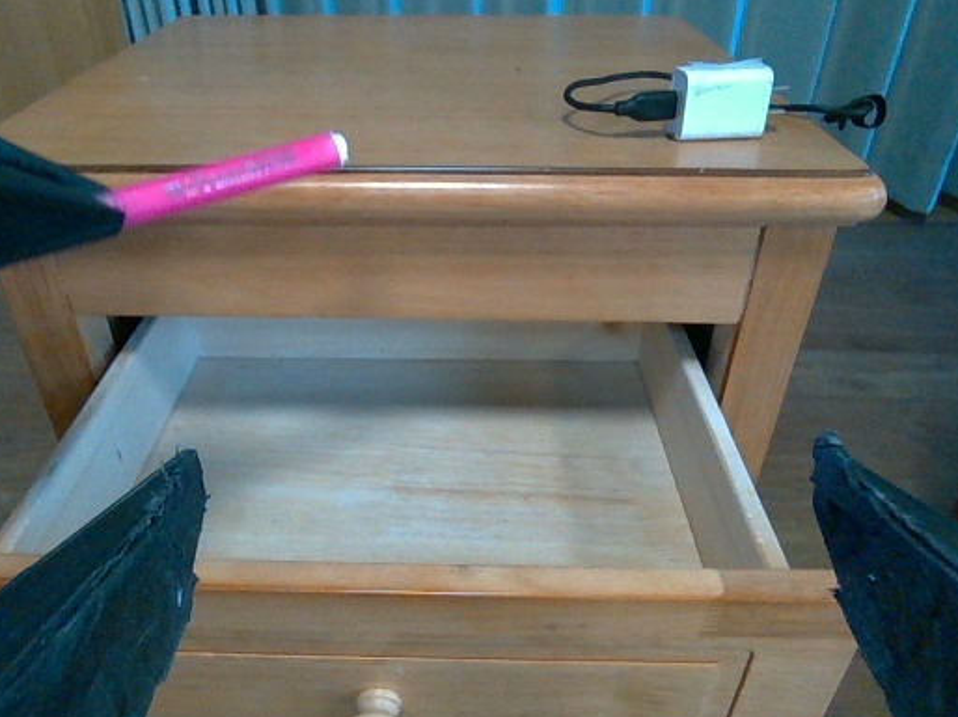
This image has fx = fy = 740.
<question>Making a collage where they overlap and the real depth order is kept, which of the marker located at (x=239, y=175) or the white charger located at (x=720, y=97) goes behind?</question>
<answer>The white charger.</answer>
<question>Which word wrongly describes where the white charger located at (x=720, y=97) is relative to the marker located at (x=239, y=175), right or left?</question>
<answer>Left.</answer>
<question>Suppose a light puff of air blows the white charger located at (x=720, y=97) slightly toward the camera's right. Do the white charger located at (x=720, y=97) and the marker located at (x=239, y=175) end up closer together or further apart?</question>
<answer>Further apart.</answer>
